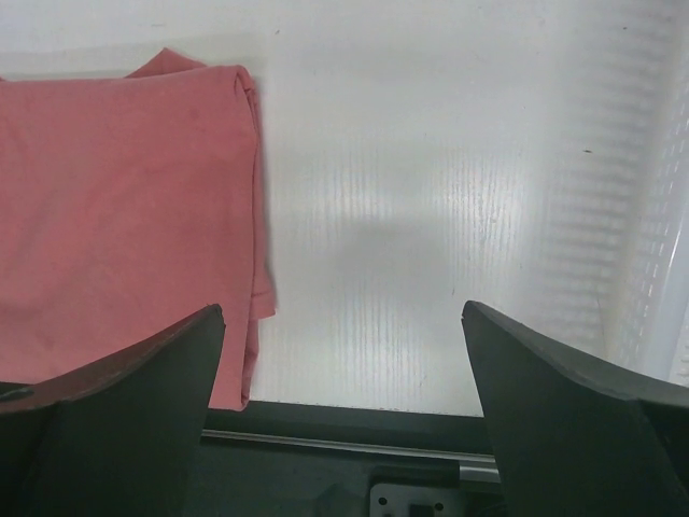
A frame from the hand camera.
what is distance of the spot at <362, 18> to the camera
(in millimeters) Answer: 267 millimeters
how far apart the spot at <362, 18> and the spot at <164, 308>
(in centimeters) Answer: 24 centimeters
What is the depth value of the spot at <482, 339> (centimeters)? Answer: 13 centimeters
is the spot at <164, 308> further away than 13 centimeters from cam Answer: yep
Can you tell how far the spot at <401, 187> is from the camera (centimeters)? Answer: 28 centimeters
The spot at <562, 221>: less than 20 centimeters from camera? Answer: nope
